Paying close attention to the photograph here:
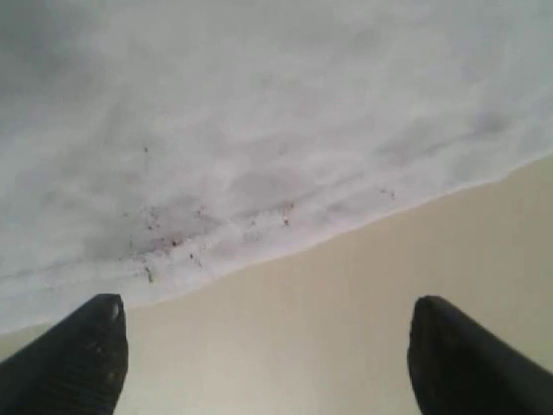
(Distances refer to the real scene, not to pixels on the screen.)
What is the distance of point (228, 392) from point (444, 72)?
0.15m

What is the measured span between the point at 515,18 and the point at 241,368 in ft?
0.56

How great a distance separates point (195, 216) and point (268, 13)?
7.1cm

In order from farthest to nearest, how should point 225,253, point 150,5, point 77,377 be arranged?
1. point 225,253
2. point 150,5
3. point 77,377

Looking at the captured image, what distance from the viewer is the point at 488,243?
22.3 centimetres

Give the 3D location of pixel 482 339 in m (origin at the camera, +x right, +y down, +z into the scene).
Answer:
(0.039, 0.025, 0.096)

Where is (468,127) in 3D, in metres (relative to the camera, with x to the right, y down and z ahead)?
(0.075, -0.031, 0.193)

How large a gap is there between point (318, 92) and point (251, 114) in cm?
2.5

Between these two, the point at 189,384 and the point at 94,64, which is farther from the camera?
the point at 189,384

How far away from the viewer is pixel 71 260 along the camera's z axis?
16.1cm

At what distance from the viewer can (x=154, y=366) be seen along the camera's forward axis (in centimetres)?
18.9

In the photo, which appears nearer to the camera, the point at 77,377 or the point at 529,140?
the point at 77,377

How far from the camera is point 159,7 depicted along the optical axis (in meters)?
0.14

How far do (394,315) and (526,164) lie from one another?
8.6 cm

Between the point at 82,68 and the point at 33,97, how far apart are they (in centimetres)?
1.6

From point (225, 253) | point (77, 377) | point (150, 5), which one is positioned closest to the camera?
point (77, 377)

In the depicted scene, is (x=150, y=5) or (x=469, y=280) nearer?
(x=150, y=5)

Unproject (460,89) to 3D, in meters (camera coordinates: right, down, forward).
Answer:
(0.069, -0.044, 0.185)

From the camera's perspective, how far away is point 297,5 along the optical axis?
15.2 centimetres

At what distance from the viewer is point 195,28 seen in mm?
145

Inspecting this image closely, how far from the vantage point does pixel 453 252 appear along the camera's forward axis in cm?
21.8

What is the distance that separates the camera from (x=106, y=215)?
0.522ft

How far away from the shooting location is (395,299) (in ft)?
0.71
